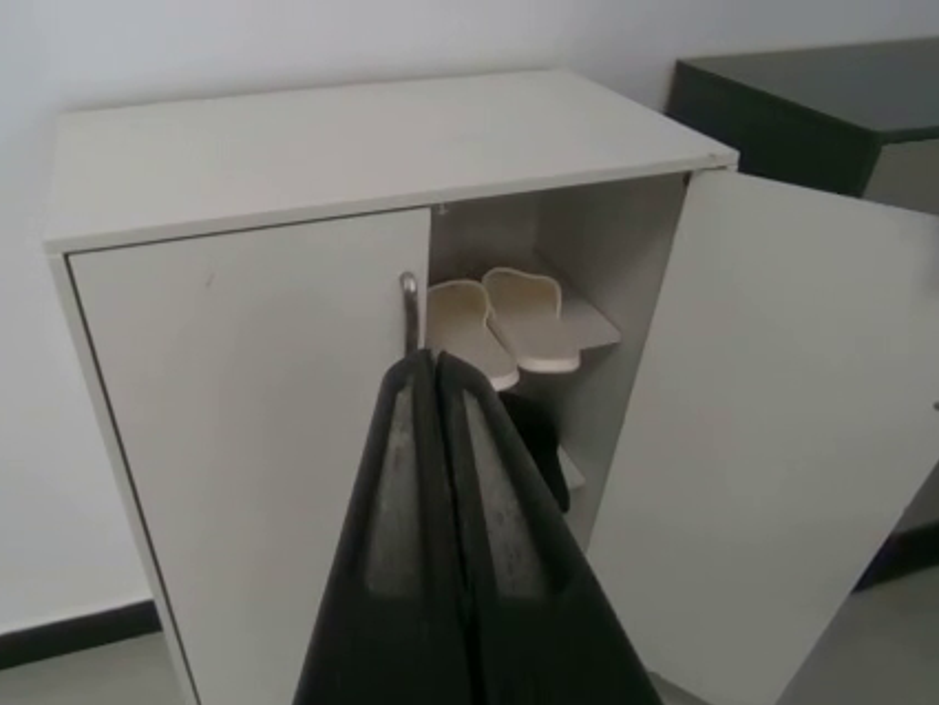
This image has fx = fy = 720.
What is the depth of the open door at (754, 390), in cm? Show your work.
True span: about 24.1 cm
Edges: (653, 323), (912, 496)
Span in the image = sqrt((912 - 653)^2 + (496 - 323)^2) = 311 px
Distance from the camera = focal length * true span / span in the image = 720 * 24.1 / 311 = 55.8 cm
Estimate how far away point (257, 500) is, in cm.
57.0
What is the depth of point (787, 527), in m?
0.64
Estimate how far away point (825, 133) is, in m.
0.60
